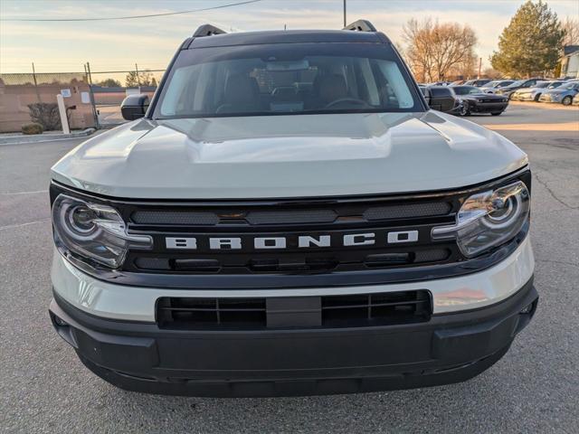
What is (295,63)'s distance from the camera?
10.1 feet

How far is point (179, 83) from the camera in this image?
3043 mm

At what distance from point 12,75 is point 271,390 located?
21.2 meters

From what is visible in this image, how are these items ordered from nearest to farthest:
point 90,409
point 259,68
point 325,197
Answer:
point 325,197, point 90,409, point 259,68

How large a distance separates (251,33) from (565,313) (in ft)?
9.76

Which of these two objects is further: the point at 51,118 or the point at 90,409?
the point at 51,118

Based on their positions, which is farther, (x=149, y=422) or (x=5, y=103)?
(x=5, y=103)

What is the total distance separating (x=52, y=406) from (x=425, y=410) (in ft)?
6.01

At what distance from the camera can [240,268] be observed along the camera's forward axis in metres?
1.56

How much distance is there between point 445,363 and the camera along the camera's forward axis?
162cm

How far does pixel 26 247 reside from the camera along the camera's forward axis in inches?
181

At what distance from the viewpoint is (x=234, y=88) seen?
116 inches

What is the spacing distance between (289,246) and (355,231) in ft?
0.75

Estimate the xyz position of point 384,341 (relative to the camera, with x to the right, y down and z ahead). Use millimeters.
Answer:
(330, 431, 1552)

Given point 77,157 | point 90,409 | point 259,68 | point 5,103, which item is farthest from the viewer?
point 5,103

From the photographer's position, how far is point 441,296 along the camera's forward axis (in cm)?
156

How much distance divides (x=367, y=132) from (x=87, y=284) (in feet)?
4.33

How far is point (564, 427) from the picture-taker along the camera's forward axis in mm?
2016

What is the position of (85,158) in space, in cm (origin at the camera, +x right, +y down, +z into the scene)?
(-83, -24, 182)

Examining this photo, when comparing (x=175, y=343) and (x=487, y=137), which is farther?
(x=487, y=137)

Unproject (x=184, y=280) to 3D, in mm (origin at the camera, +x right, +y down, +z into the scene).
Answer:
(-366, 221, 1556)

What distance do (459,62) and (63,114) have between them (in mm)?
69531

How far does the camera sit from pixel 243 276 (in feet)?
5.10
